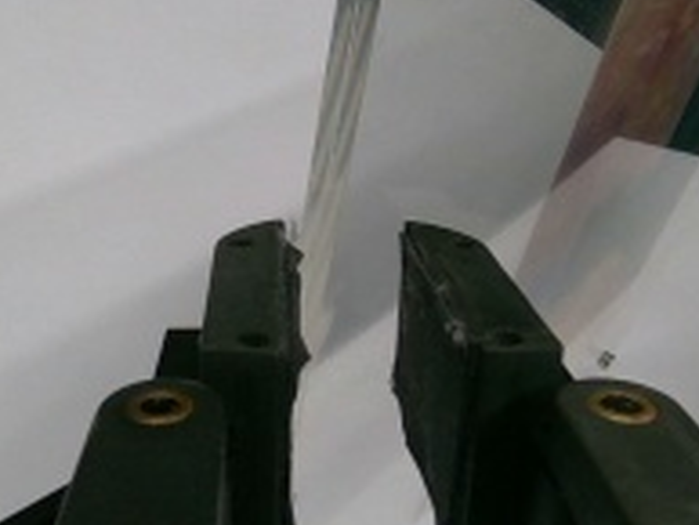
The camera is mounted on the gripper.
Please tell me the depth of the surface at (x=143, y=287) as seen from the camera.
About 31.9 cm.

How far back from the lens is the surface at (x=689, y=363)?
It's 40.0 cm away.

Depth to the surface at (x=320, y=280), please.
Its depth is about 11.4 cm.

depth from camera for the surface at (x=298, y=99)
The surface at (x=298, y=99) sits about 43.4 cm away.

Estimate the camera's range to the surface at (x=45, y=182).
The depth is 33.7 cm.

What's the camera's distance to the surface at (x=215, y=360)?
The surface at (x=215, y=360) sits about 8.1 cm away.

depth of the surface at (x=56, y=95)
I'd say 37.3 cm.

